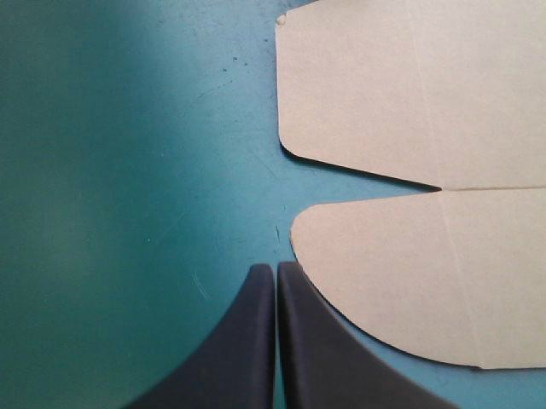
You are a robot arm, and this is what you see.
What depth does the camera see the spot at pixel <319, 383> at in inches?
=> 2.5
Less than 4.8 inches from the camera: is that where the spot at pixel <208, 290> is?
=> no
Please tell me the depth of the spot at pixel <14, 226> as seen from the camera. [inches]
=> 10.6
